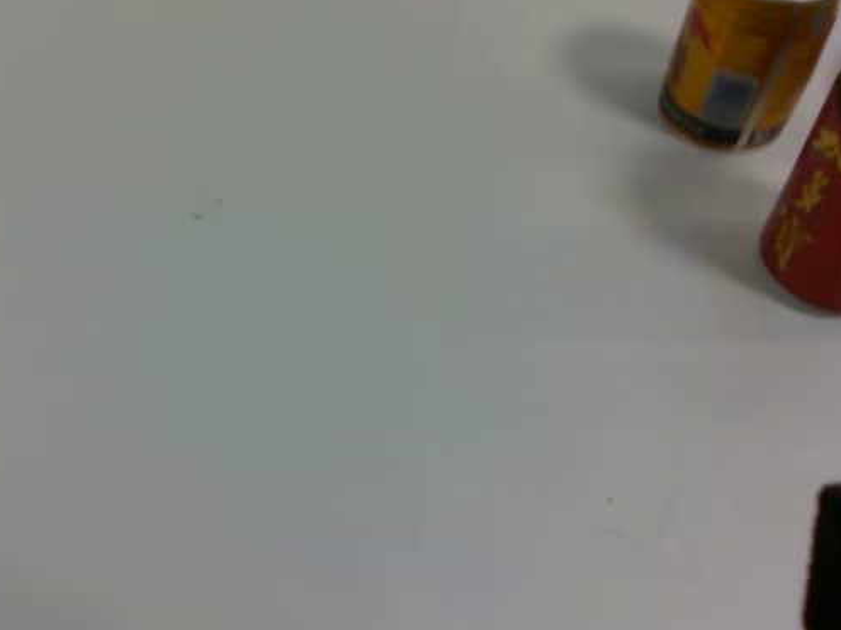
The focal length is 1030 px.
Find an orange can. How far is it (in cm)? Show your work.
Position in the image: (748, 39)
Edge pixels: (685, 14), (817, 58)
Apparent span = √((817 - 685)² + (58 - 14)²) = 139 px
Real span ≈ 6.0 cm
Depth = focal length × real span / apparent span = 1030 × 6.0 / 139 = 44.5 cm
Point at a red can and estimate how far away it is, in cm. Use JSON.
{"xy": [824, 209], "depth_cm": 40.3}
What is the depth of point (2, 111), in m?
0.506
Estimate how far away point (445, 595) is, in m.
0.350
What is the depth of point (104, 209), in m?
0.464
